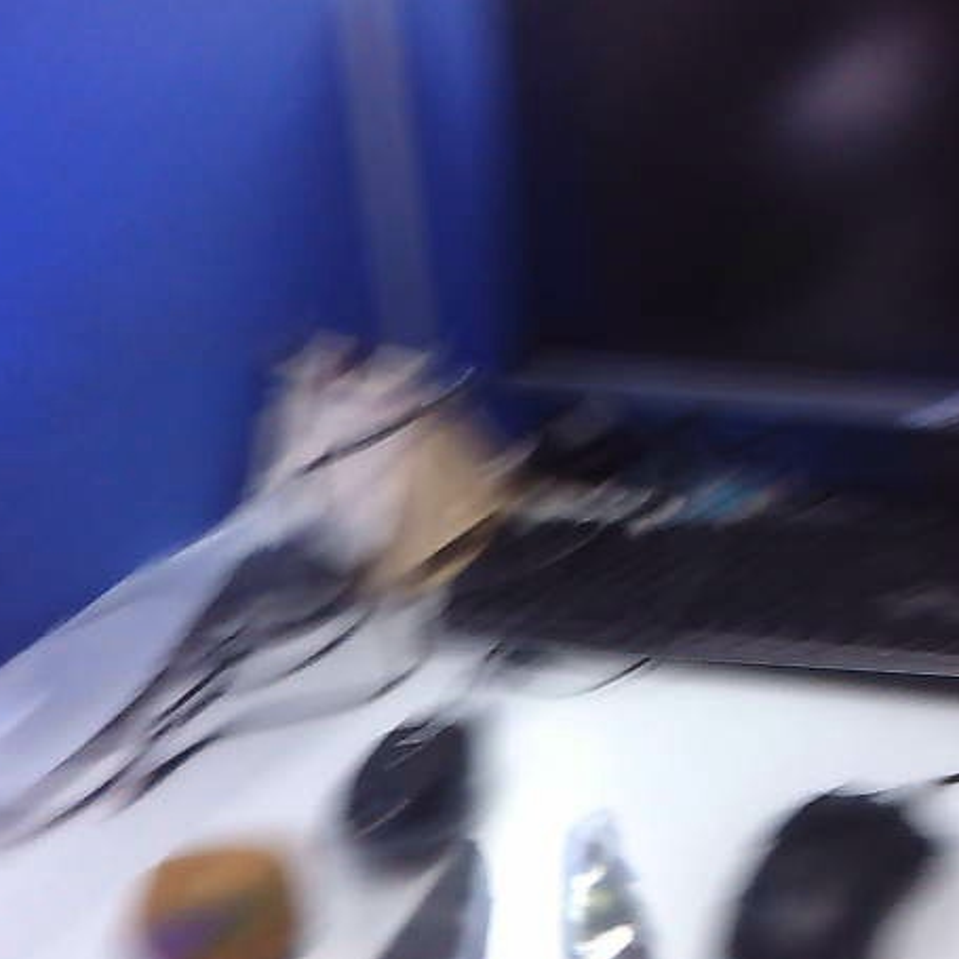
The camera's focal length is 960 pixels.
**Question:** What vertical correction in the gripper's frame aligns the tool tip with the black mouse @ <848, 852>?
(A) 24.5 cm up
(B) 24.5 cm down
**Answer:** B

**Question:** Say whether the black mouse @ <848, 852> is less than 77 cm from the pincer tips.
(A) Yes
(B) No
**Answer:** A

